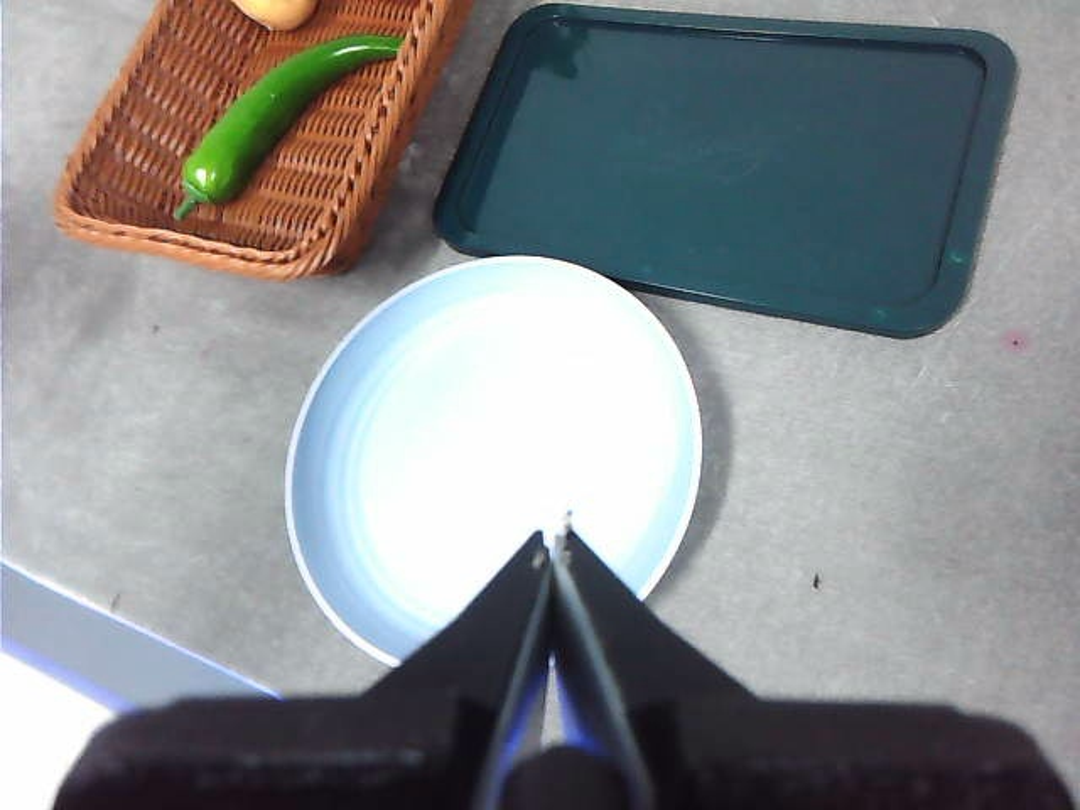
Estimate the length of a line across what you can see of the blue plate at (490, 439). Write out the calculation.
Real span ≈ 19.8 cm
Opposite edges: (285, 501), (694, 393)
Span in the image = √((694 − 285)² + (501 − 393)²) = 423 px
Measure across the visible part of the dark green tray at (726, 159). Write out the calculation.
Real span ≈ 27.1 cm
Opposite edges: (477, 99), (992, 195)
Span in the image = √((992 − 477)² + (195 − 99)²) = 524 px
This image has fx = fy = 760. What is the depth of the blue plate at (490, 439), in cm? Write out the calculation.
Distance = focal length × real span / span in the image = 760 × 19.8 / 423 = 35.6 cm
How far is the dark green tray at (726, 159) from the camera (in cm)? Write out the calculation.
Distance = focal length × real span / span in the image = 760 × 27.1 / 524 = 39.3 cm
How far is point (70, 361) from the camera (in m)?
0.463
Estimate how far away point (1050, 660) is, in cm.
28.4
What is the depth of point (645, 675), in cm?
8.2
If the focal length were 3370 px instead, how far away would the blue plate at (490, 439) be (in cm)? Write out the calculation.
Distance = focal length × real span / span in the image = 3370 × 19.8 / 423 = 157.7 cm
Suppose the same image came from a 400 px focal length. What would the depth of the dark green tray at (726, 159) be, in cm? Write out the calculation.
Distance = focal length × real span / span in the image = 400 × 27.1 / 524 = 20.7 cm
